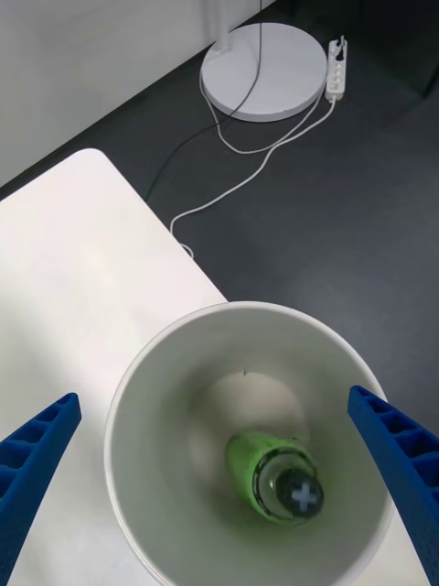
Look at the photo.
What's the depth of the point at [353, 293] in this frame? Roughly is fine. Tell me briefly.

From the viewpoint of this photo, the point at [353, 293] is 125 cm away.

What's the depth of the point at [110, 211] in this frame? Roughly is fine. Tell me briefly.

From the viewpoint of this photo, the point at [110, 211] is 61 cm away.

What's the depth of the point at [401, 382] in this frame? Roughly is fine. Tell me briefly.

From the viewpoint of this photo, the point at [401, 382] is 114 cm away.

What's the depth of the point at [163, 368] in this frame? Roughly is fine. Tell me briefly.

From the viewpoint of this photo, the point at [163, 368] is 32 cm away.

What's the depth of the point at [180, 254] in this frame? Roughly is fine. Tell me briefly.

From the viewpoint of this photo, the point at [180, 254] is 57 cm away.

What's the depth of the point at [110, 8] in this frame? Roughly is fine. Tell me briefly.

From the viewpoint of this photo, the point at [110, 8] is 132 cm away.

